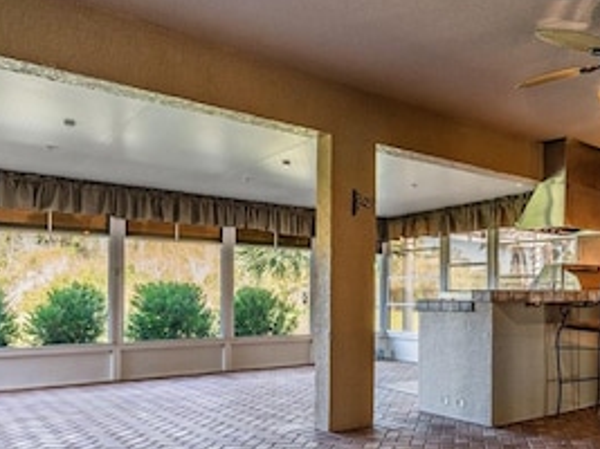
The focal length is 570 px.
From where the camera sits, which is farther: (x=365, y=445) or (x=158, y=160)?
(x=158, y=160)

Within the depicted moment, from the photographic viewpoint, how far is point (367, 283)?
441cm

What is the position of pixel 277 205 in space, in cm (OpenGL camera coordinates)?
(-22, 22, -881)

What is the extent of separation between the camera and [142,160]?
659 cm

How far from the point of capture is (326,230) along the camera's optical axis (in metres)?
4.33

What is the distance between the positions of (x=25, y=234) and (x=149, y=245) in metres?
1.32

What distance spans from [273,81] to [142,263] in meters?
4.54

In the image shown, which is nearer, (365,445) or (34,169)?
(365,445)

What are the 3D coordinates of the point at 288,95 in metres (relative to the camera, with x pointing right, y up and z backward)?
(-0.01, 0.85, -4.20)

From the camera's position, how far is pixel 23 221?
745 cm

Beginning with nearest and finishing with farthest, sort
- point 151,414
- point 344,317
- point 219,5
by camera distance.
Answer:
1. point 219,5
2. point 344,317
3. point 151,414

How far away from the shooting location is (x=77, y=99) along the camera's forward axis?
4.76m

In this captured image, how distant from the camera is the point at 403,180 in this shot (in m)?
6.65

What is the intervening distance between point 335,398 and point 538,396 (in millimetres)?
1728

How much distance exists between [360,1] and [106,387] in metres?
5.63

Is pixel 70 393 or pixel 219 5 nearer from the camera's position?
pixel 219 5

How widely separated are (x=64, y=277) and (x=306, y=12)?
5398 mm

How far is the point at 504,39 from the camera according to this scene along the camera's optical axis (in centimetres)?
341

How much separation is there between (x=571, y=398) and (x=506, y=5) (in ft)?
11.0

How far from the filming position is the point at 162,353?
796cm

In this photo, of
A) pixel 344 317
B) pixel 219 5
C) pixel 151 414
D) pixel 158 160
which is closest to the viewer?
pixel 219 5

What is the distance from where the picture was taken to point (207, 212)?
27.1 feet

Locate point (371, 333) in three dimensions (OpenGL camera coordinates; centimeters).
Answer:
(59, -87, -444)
